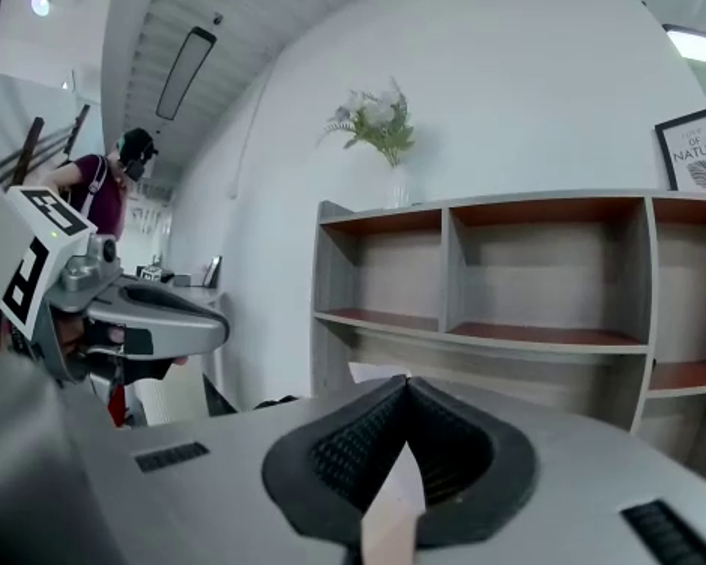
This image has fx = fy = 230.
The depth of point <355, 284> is 19 inches.
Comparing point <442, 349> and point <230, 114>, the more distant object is point <230, 114>.
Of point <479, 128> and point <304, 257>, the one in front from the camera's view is point <479, 128>.
